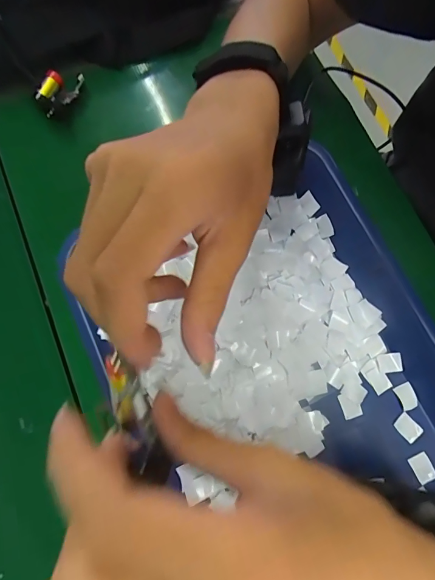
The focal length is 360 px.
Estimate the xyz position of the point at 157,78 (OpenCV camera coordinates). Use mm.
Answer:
(-61, -218, 383)

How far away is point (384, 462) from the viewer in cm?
28.1

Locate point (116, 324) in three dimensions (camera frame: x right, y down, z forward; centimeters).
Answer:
(-3.6, 1.3, 13.3)

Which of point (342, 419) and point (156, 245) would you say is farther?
point (342, 419)

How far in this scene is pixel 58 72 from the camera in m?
0.389

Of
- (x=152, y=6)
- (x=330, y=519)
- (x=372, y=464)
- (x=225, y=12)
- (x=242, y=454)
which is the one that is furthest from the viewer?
(x=225, y=12)

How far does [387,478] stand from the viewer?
27.8cm

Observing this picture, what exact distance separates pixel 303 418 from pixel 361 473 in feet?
0.201

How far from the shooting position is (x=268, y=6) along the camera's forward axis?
0.289 m

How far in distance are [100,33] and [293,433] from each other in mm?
421

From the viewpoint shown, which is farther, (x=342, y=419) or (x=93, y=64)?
(x=93, y=64)

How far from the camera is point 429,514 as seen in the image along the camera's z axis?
17.9 centimetres

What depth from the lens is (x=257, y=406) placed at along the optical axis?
0.288 metres

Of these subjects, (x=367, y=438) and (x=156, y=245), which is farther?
(x=367, y=438)

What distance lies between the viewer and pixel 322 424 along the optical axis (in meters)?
0.288

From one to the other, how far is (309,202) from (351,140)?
96mm

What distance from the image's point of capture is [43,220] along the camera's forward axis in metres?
0.428

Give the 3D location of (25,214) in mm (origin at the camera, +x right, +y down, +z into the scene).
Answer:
(-211, -81, 417)

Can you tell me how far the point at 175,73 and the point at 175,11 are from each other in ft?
0.178

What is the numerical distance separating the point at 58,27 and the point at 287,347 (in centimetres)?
37.5

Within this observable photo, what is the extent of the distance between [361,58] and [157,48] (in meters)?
0.287

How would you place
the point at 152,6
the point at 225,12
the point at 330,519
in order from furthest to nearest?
1. the point at 225,12
2. the point at 152,6
3. the point at 330,519

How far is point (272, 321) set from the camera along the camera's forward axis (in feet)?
0.998
